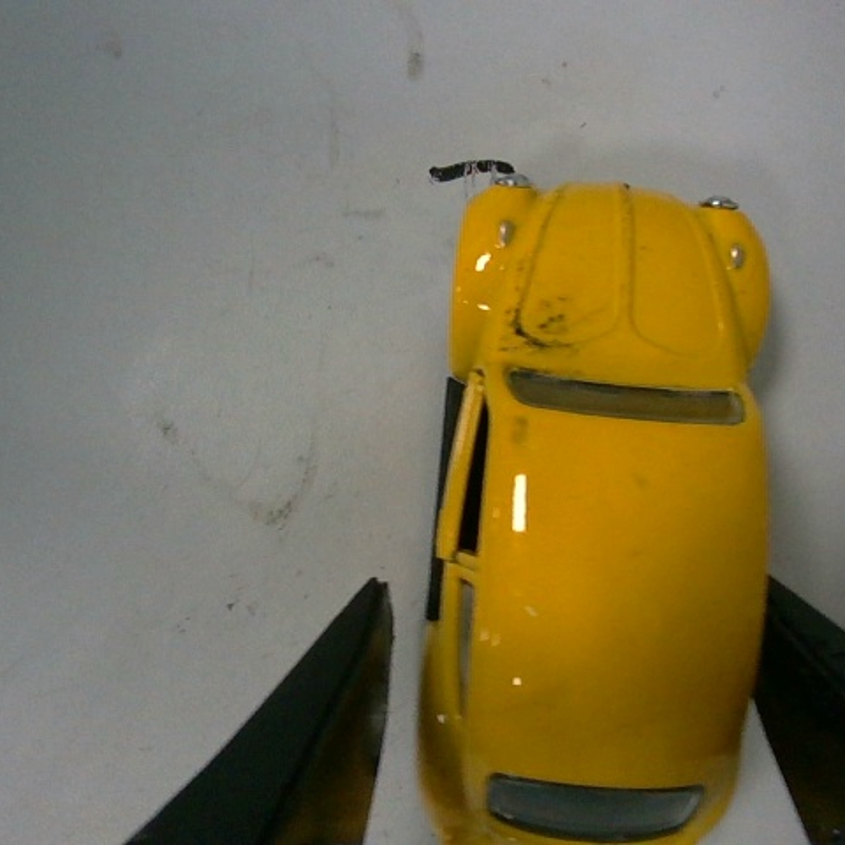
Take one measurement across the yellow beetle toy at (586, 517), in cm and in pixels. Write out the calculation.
Actual size ≈ 3.9 cm
Opposite edges: (440, 507), (768, 531)
Size in pixels = √((768 − 440)² + (531 − 507)²) = 329 px
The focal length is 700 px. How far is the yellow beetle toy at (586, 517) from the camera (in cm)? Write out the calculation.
Distance from the camera = focal length × actual size ÷ size in pixels = 700 × 3.9 ÷ 329 = 8.3 cm
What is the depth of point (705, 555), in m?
0.079
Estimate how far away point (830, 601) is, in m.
0.121
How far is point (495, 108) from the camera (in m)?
0.129
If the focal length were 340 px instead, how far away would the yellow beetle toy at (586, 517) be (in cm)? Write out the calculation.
Distance from the camera = focal length × actual size ÷ size in pixels = 340 × 3.9 ÷ 329 = 4.0 cm
